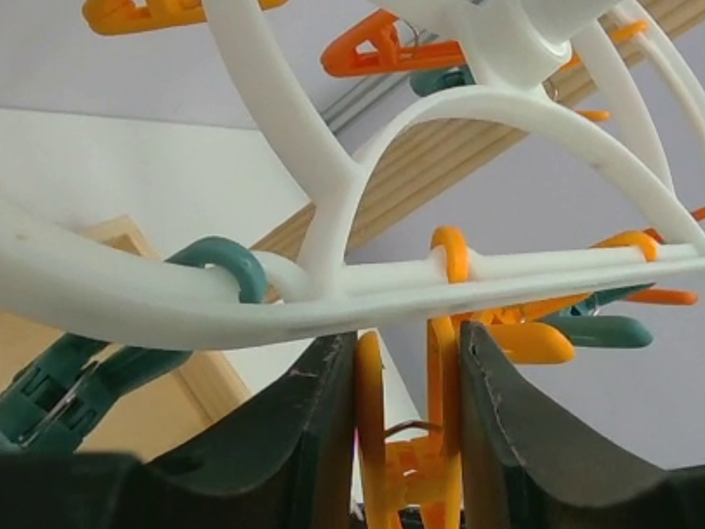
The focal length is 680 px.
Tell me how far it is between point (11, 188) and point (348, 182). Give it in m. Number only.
0.59
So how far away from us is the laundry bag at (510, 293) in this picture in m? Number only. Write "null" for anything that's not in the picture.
null
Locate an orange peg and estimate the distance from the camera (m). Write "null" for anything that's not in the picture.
(403, 484), 0.14 metres
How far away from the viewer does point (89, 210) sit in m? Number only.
0.67
